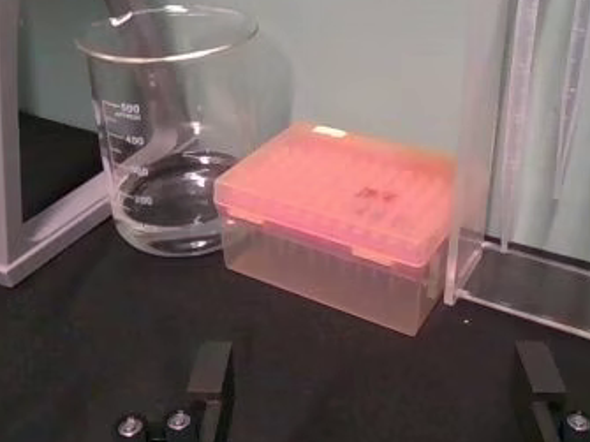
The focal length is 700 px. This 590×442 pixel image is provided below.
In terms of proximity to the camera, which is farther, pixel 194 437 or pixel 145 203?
pixel 145 203

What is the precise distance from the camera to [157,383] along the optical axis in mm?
314

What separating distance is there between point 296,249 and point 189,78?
0.098 m

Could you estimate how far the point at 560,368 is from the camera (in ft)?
1.012

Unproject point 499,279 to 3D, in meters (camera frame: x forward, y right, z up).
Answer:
(0.359, 0.106, -0.030)

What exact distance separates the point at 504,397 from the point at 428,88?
16.3cm

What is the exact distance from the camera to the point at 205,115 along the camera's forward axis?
34.9 centimetres

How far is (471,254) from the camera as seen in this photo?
35.5 centimetres

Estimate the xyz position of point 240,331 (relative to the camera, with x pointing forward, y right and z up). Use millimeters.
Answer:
(340, -25, -52)

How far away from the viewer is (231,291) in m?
0.365

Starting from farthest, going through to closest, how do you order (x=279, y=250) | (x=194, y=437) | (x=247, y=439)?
(x=279, y=250)
(x=247, y=439)
(x=194, y=437)

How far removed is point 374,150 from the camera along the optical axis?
14.72 inches

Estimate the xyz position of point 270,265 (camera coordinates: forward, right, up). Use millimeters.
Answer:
(360, -12, -22)

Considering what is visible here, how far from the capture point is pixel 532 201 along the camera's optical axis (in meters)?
0.365

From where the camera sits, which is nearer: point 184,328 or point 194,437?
point 194,437

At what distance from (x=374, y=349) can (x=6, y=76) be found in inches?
8.57

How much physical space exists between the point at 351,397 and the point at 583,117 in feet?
0.568

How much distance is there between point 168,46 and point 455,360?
231 millimetres

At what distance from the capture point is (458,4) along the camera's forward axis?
336 millimetres

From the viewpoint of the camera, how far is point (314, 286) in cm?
35.0

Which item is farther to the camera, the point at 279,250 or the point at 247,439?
the point at 279,250

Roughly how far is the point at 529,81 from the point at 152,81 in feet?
0.598

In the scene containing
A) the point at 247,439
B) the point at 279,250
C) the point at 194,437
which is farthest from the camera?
the point at 279,250
